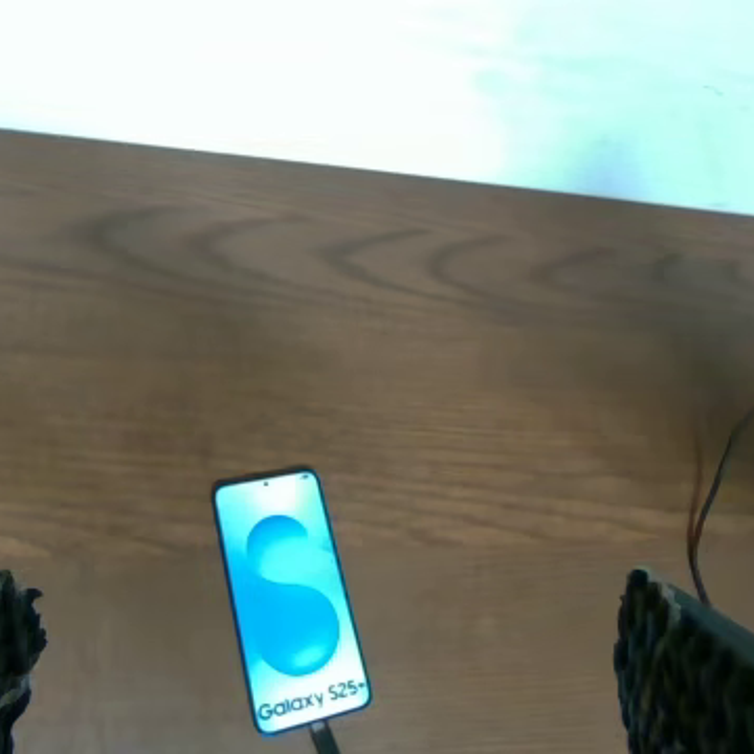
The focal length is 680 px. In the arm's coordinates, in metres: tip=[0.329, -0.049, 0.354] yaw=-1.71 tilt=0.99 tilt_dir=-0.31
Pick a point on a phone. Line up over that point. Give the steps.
Phone: at (302, 660)
Going straight down, the gripper lands at: (183, 721)
Offset right in the image: about 0.069 m
Offset up in the image: about 0.035 m
Image right, in the arm's axes = (cos(yaw), sin(yaw)) = (cos(-1.71), sin(-1.71)) = (-0.139, -0.990)
Image up, in the arm's axes = (-sin(yaw), cos(yaw)) = (0.990, -0.139)
Move = offset right * image right + offset up * image up = 0.069 * (-0.139, -0.990) + 0.035 * (0.990, -0.139) = (0.025, -0.073) m
Target = tip + move = (0.329, -0.049) + (0.025, -0.073) = (0.354, -0.122) m
Distance to move = sqrt(0.025^2 + (-0.073)^2) = 0.077 m
Lined up before the move (within 0.02 m)? 0.077 >= 0.02, so no
